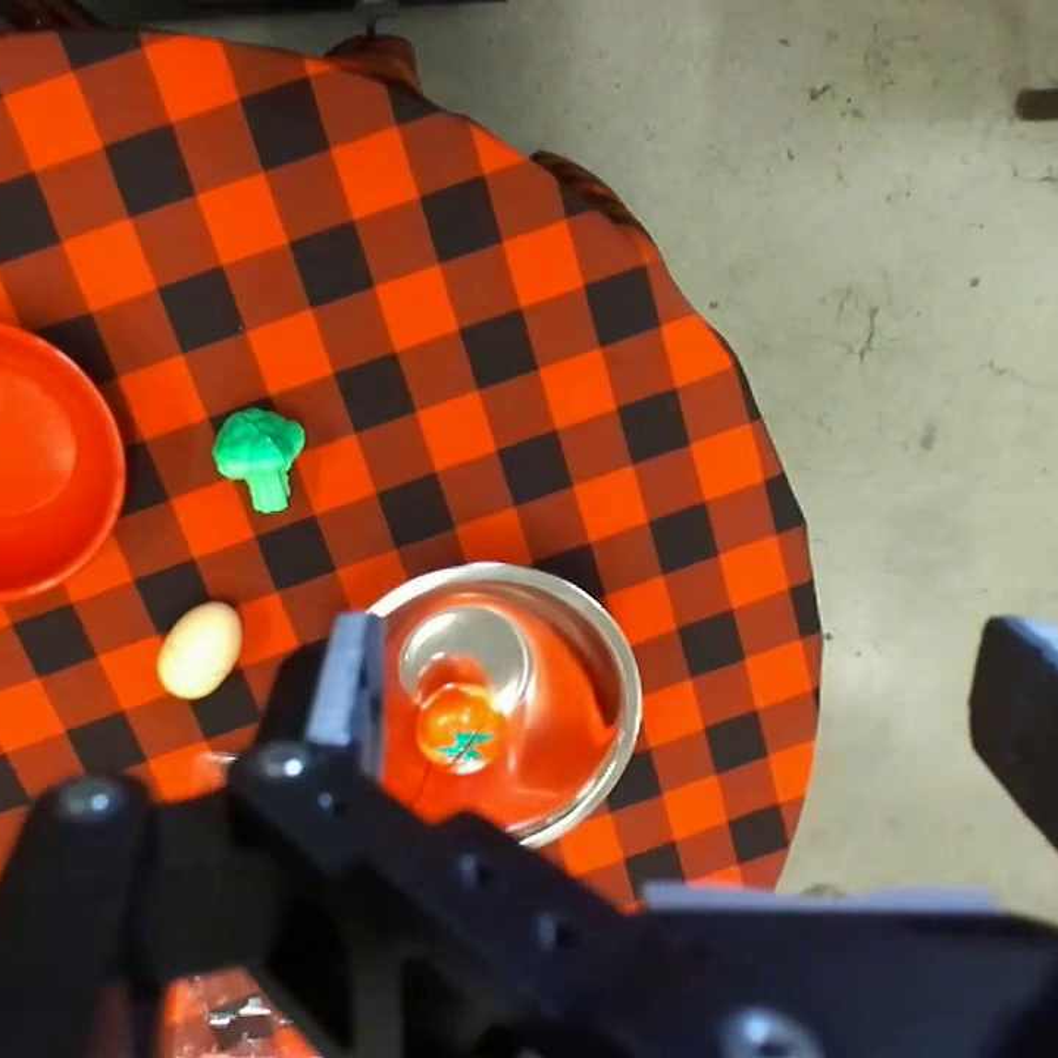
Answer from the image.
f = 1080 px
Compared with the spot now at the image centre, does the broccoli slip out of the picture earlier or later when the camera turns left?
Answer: Later.
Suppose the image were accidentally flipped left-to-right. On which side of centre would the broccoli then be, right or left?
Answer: Right.
